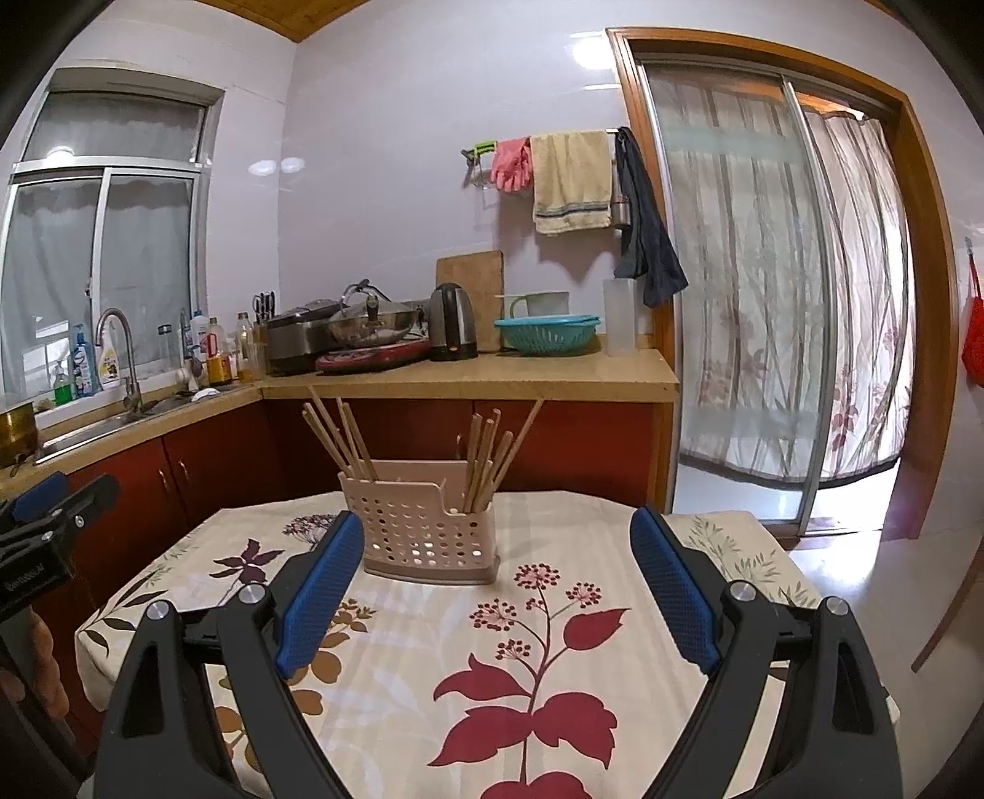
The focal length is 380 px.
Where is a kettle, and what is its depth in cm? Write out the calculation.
Location: (452, 317)
Endpoints: (429, 322), (474, 320)
Span in the image = sqrt((474 - 429)**2 + (322 - 320)**2) = 45 px
True span ~ 13.6 cm
Distance = focal length * true span / span in the image = 380 * 13.6 / 45 = 114.8 cm
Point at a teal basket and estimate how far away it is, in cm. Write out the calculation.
Location: (534, 334)
Endpoints: (504, 337), (593, 334)
Span in the image = sqrt((593 - 504)**2 + (337 - 334)**2) = 89 px
True span ~ 25.5 cm
Distance = focal length * true span / span in the image = 380 * 25.5 / 89 = 108.9 cm
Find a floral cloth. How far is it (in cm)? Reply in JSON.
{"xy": [548, 681], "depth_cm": 28.8}
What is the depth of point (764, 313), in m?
1.128
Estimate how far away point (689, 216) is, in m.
1.152
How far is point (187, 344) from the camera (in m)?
1.114
